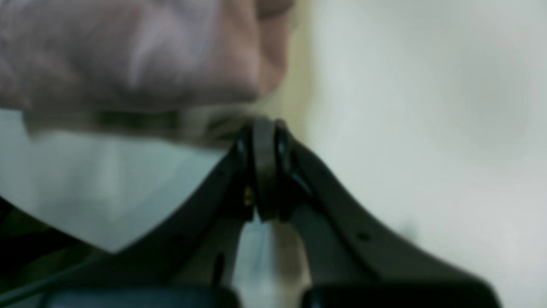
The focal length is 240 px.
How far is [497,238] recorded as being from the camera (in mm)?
97

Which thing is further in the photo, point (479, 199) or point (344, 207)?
point (479, 199)

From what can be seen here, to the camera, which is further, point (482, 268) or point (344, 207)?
point (482, 268)

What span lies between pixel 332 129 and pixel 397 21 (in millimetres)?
54

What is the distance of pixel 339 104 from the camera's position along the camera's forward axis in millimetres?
110

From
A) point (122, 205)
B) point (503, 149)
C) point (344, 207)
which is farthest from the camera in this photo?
point (122, 205)

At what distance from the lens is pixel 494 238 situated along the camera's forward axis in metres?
0.097

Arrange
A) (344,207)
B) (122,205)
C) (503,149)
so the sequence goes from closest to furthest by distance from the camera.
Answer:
(344,207), (503,149), (122,205)

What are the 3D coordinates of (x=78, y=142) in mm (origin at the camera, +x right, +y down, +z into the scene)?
(-113, -7, 139)

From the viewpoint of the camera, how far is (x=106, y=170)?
135mm

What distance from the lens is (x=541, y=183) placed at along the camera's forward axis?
94mm

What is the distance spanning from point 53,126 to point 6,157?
0.138ft

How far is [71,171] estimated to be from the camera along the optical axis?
140 millimetres

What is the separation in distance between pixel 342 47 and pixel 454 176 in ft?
0.240

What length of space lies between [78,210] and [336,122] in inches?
6.03

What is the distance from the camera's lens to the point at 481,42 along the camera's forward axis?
9.8 centimetres

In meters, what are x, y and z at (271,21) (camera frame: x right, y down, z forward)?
(-0.001, -0.063, 0.114)

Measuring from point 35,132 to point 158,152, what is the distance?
85 mm

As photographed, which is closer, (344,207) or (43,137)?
(344,207)

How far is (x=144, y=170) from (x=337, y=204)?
10.8 cm

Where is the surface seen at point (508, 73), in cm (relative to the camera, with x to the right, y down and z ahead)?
(9.5, -3.2, 9.6)

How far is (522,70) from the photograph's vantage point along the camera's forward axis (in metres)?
0.095

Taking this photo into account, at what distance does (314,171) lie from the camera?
8.4 centimetres
